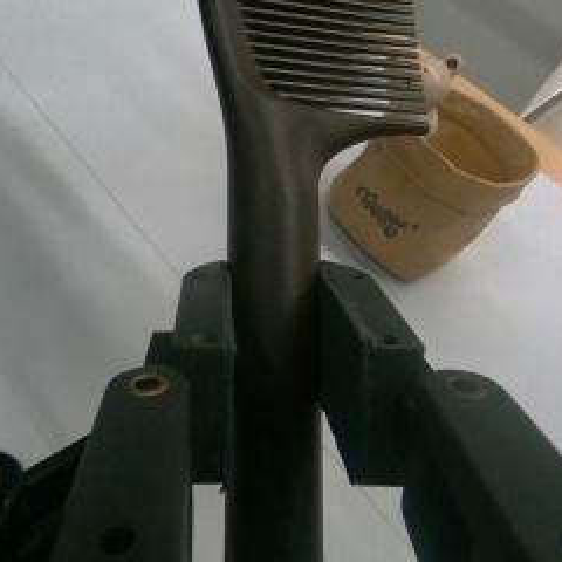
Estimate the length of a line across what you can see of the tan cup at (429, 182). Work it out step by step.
Real size ≈ 9.7 cm
Endpoints: (362, 247), (499, 116)
Size in the image = √((499 − 362)² + (247 − 116)²) = 190 px
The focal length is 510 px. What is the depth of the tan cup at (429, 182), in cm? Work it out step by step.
Depth = focal length × real size ÷ size in the image = 510 × 9.7 ÷ 190 = 26.0 cm
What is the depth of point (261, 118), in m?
0.086
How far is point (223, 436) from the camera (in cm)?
7.4
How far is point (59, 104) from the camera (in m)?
0.313
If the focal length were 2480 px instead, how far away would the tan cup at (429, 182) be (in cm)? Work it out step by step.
Depth = focal length × real size ÷ size in the image = 2480 × 9.7 ÷ 190 = 126.6 cm
